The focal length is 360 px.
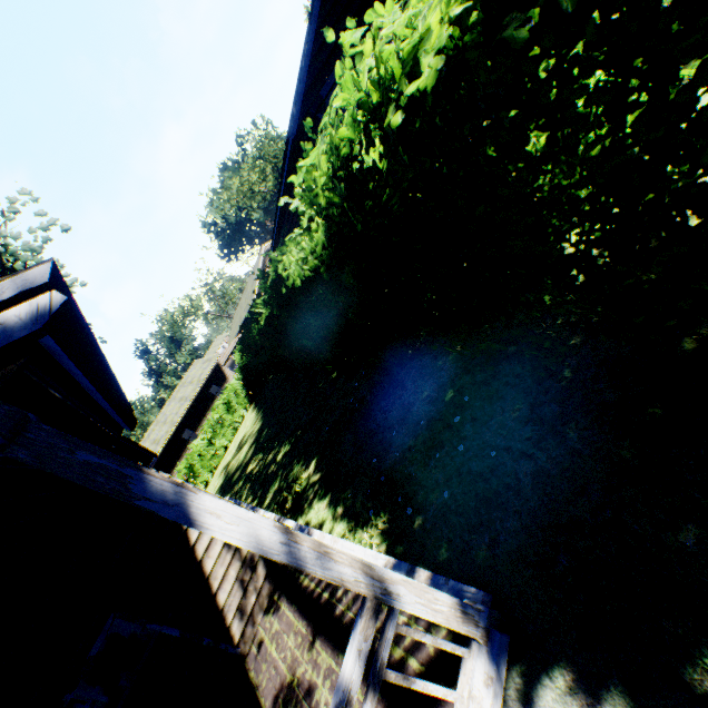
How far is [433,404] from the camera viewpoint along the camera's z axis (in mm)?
5218

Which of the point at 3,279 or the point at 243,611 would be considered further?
the point at 243,611

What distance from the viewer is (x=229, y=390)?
27241 millimetres

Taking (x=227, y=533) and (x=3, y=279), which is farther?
(x=227, y=533)

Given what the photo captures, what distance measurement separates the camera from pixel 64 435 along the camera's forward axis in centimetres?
187

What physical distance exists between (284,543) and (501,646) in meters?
1.75

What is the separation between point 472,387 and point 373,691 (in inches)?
128

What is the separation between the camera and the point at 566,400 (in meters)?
3.29

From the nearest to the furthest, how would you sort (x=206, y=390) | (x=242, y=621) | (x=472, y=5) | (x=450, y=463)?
1. (x=472, y=5)
2. (x=450, y=463)
3. (x=242, y=621)
4. (x=206, y=390)

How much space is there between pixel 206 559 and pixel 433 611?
512 cm

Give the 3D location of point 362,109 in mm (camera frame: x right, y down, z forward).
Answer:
(49, -1376, 2006)

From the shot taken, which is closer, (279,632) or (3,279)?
(3,279)

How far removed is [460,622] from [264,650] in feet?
15.0

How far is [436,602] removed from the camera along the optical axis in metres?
2.52

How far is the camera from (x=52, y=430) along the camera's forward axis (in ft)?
6.10

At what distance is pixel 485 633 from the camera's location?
2.59 meters

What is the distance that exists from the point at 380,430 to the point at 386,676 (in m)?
4.07

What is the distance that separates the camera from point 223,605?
608 cm

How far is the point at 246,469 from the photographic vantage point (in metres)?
15.6

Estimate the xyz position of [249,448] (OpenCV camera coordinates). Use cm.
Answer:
(-520, 471, 1783)

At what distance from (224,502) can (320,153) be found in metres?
2.33

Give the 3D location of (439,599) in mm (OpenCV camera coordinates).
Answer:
(607, 1745, 2531)

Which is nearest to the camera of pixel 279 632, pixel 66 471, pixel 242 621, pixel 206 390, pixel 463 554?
pixel 66 471
